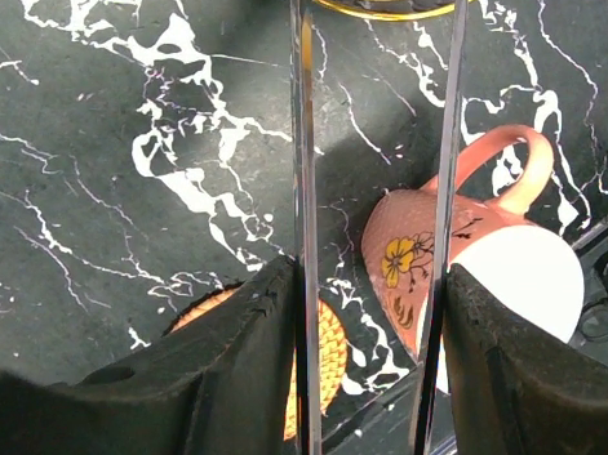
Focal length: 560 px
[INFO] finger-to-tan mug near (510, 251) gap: 4 inches
